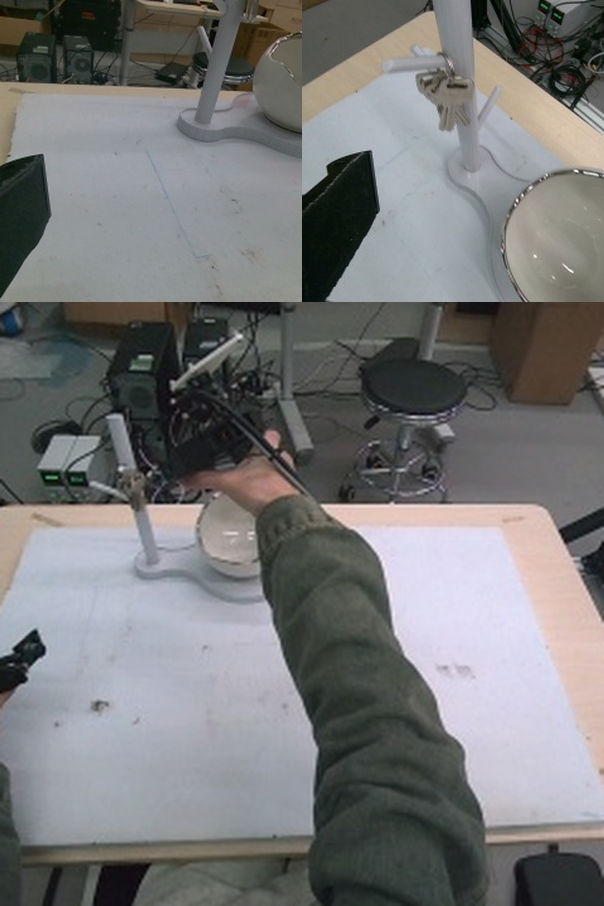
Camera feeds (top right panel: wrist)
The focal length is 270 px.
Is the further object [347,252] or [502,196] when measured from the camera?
[502,196]

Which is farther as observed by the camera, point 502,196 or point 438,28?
point 502,196

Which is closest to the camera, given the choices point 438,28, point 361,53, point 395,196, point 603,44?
point 438,28

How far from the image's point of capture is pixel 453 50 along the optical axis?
16.6cm

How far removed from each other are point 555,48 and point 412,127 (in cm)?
115.5

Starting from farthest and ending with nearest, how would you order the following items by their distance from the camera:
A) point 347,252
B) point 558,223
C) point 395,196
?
1. point 395,196
2. point 558,223
3. point 347,252

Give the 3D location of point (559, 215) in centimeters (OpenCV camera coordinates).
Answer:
(11.2, 6.8, 27.9)

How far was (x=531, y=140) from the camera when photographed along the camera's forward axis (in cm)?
35.6

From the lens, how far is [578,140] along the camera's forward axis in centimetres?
36.3

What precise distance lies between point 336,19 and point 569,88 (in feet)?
4.306

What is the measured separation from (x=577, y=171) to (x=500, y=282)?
0.453 ft

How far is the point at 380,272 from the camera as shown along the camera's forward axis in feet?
1.002

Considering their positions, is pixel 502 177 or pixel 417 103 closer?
pixel 502 177

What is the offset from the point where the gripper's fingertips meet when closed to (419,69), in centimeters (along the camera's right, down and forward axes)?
(-3.6, -5.3, 4.6)

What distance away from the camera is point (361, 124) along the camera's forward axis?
0.399 m

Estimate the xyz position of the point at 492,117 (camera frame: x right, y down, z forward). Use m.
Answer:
(0.056, -0.046, 0.379)

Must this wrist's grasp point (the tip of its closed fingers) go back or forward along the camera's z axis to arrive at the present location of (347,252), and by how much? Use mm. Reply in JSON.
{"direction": "back", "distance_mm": 34}

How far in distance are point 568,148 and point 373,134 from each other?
267mm

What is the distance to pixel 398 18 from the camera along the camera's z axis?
153.1cm

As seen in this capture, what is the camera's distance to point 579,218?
274mm

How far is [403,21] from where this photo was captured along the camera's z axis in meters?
1.510

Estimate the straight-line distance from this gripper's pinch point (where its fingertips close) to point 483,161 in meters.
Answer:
0.225

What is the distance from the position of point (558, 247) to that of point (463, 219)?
0.354 feet

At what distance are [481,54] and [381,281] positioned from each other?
0.364 m

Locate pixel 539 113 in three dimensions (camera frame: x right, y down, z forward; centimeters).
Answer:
(12.6, -5.4, 39.2)

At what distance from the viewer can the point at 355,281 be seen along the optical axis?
0.304 meters

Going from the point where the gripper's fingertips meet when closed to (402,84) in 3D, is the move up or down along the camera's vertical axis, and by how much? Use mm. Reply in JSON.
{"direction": "up", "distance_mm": 107}
